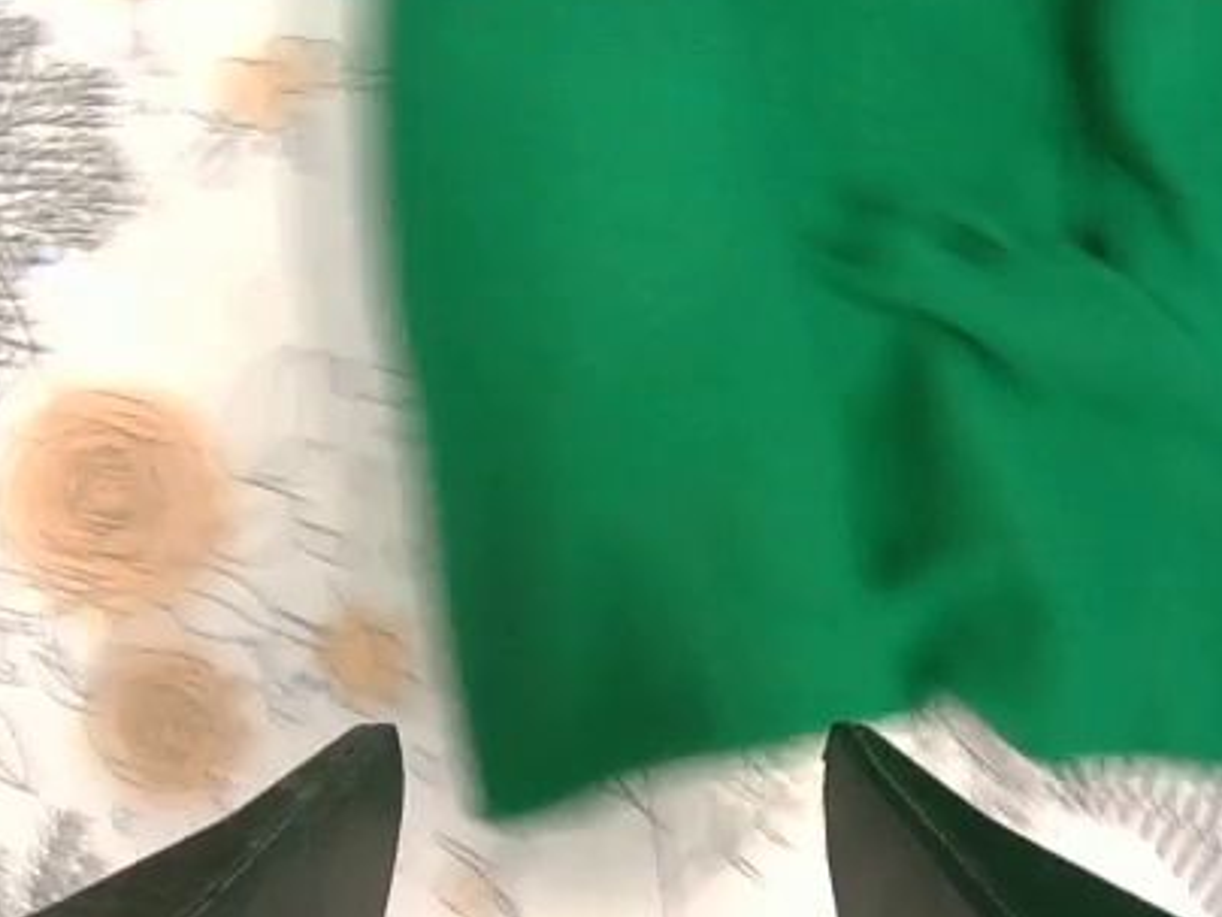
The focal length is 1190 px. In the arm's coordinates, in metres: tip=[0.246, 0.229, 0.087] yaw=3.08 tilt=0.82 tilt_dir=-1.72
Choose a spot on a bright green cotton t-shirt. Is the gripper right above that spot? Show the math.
Bright green cotton t-shirt: pixel (1014, 285)
Spot straight below the gripper: (583, 683)
Error right in the image ≈ 0.078 m
Error up in the image ≈ 0.072 m
Image right, in the arm's axes = (cos(yaw), sin(yaw)) = (cos(3.08), sin(3.08)) = (-0.998, 0.062)
Image up, in the arm's axes = (-sin(yaw), cos(yaw)) = (-0.062, -0.998)
Move = error right × image right + error up × image up = 0.078 × (-0.998, 0.062) + 0.072 × (-0.062, -0.998) = (-0.082, -0.067) m
Goal = tip + move = (0.246, 0.229) + (-0.082, -0.067) = (0.164, 0.162) m
Distance to move = √((-0.082)² + (-0.067)²) = 0.106 m
Lined up (within 0.02 m)? 0.106 ≥ 0.02, so no
